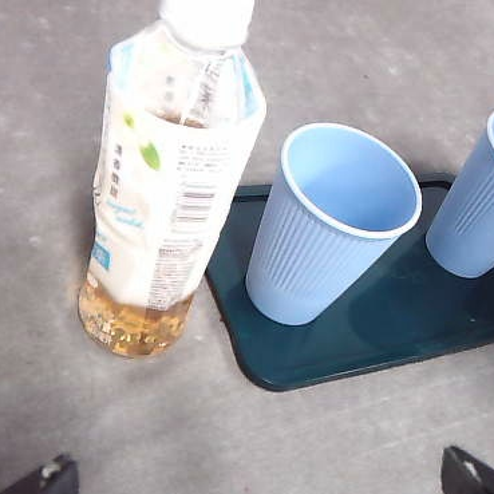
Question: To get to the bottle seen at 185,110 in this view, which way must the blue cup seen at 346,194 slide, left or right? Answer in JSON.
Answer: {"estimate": "left"}

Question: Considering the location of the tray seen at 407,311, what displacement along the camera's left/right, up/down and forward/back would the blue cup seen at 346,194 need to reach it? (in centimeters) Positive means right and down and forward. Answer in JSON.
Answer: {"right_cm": 5.3, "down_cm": 7.1, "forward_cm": 6.0}

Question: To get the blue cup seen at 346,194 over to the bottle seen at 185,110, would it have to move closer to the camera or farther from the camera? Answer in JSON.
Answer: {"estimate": "closer"}

